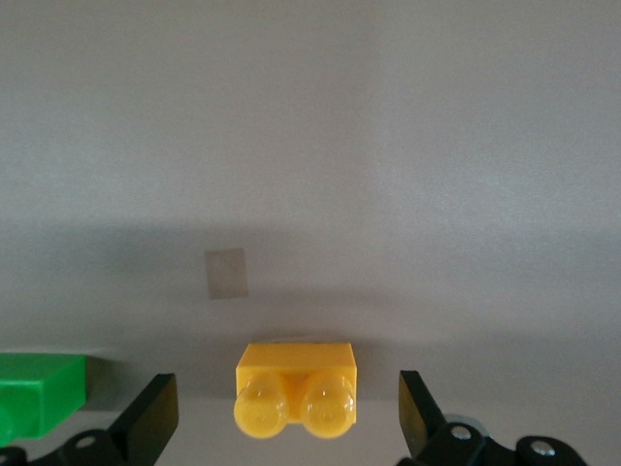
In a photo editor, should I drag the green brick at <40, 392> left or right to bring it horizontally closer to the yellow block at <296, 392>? right
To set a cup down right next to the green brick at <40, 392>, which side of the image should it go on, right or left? left
